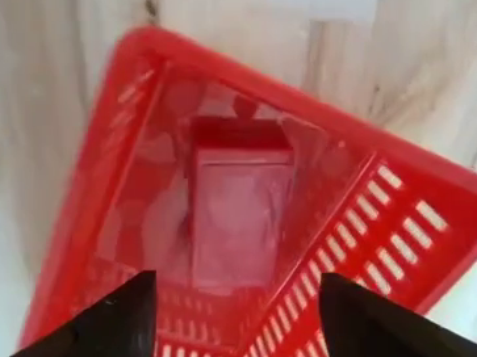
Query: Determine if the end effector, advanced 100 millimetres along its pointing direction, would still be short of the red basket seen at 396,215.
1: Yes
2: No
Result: 2
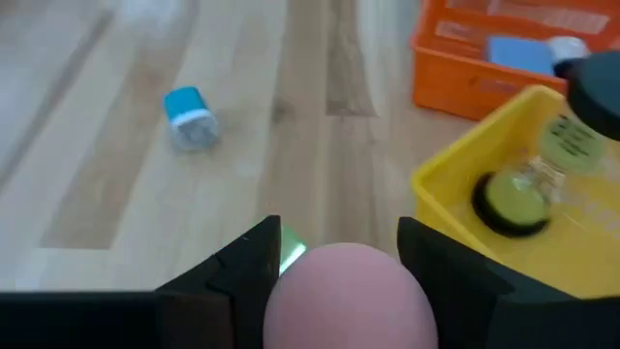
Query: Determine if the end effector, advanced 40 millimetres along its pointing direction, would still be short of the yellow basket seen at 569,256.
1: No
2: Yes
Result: 2
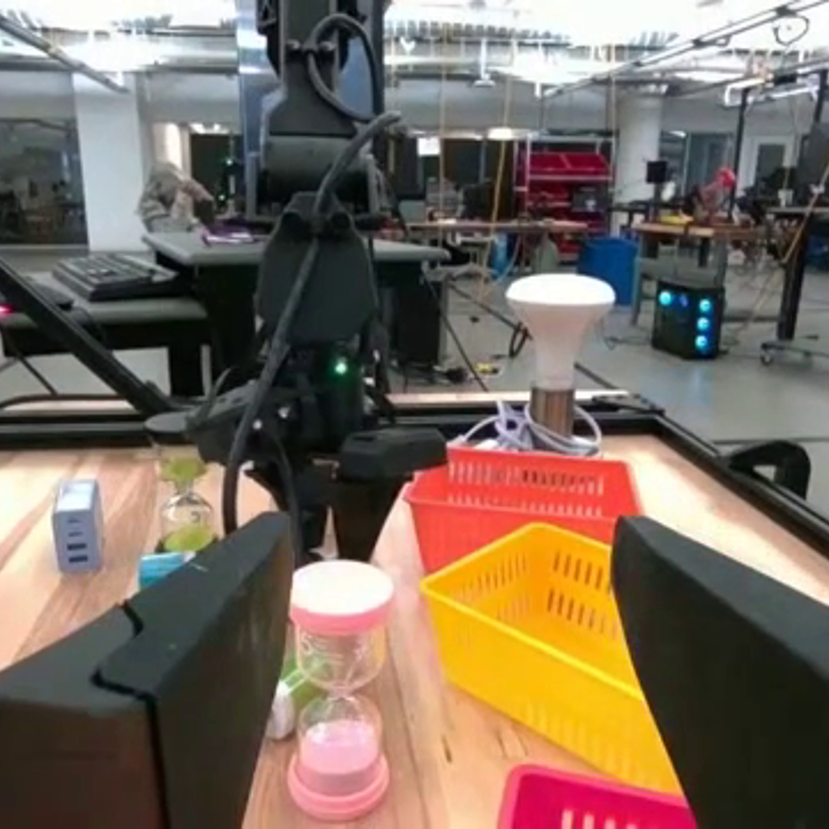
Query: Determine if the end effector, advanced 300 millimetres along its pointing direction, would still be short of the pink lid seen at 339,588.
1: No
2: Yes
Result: 1
